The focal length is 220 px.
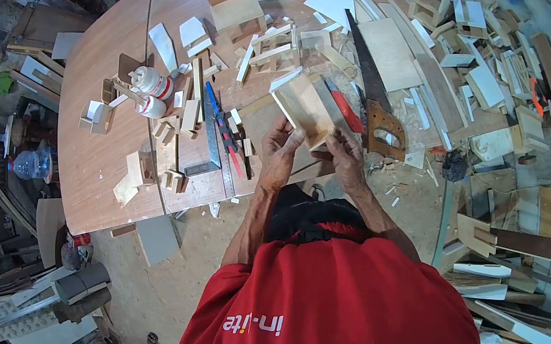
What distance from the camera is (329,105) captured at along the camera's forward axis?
20.70 inches

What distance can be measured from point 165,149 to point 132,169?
4.99 inches

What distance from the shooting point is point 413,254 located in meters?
0.339

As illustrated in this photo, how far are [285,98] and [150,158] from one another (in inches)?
19.91

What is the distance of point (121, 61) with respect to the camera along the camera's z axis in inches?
21.02

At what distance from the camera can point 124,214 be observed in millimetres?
645

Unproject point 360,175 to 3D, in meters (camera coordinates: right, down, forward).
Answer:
(0.154, 0.006, 0.376)

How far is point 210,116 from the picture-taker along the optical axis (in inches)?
23.09

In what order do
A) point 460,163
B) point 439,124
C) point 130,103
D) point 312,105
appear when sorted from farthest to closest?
point 460,163
point 130,103
point 439,124
point 312,105

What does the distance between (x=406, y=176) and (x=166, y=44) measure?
4.747 ft

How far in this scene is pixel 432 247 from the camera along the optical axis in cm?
118.6

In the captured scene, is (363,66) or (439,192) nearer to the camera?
(363,66)

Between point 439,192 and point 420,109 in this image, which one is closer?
point 420,109

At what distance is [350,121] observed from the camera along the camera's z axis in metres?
0.502

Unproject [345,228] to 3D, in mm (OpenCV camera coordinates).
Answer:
(137, 111, 406)

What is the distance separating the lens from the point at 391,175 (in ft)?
4.042

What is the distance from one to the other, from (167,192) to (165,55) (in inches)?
18.54

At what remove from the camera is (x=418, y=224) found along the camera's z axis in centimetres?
121.7

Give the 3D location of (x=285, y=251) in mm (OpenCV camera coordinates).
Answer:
(16, 125, 326)

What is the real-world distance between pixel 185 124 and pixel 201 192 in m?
0.202

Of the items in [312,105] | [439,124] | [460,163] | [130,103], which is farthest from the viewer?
[460,163]

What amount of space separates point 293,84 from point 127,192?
65.3cm
